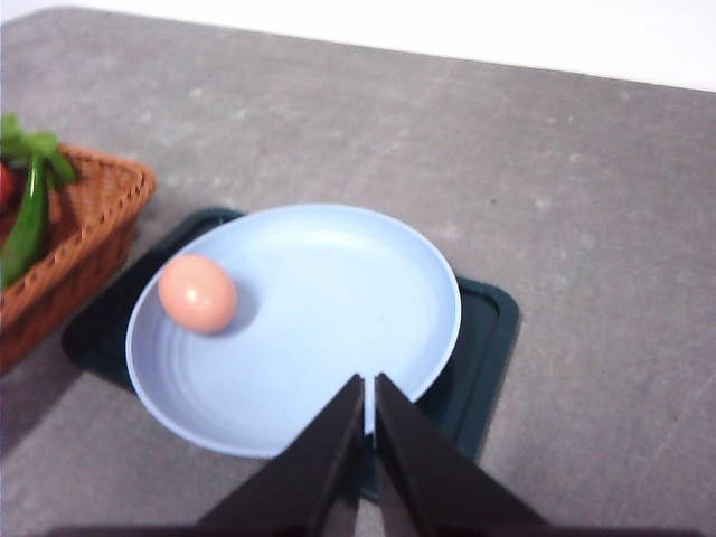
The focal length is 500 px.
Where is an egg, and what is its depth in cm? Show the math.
Location: (197, 291)
Endpoints: (160, 274), (234, 311)
Size in the image = sqrt((234 - 160)^2 + (311 - 274)^2) = 83 px
Real size: about 4.9 cm
Depth = focal length * real size / size in the image = 500 * 4.9 / 83 = 29.5 cm
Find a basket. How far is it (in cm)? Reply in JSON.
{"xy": [30, 308], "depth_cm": 30.1}
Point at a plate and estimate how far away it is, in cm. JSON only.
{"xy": [347, 291], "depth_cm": 34.5}
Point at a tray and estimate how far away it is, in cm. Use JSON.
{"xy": [459, 403], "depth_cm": 28.7}
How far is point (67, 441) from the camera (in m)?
0.280
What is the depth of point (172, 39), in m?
0.718
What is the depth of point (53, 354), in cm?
32.3
